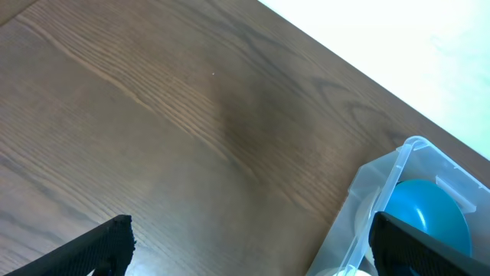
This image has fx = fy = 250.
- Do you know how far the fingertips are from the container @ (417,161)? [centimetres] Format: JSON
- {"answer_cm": 42.2}
